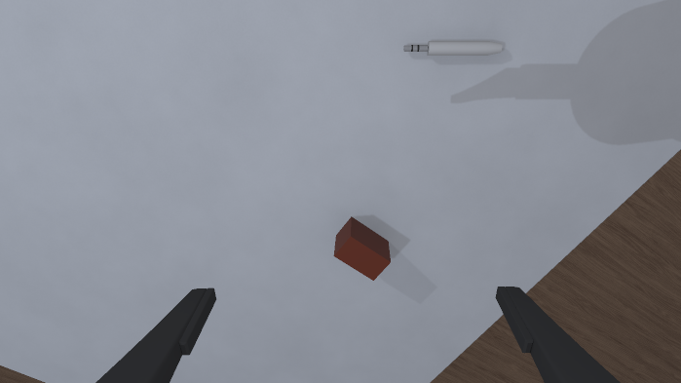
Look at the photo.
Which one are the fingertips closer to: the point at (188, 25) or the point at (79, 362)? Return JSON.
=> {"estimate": "point at (188, 25)"}
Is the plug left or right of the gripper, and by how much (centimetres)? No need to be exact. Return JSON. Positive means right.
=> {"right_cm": 6}
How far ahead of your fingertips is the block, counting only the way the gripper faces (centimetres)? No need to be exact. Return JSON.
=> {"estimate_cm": 14}
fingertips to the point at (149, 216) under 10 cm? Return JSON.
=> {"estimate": false}
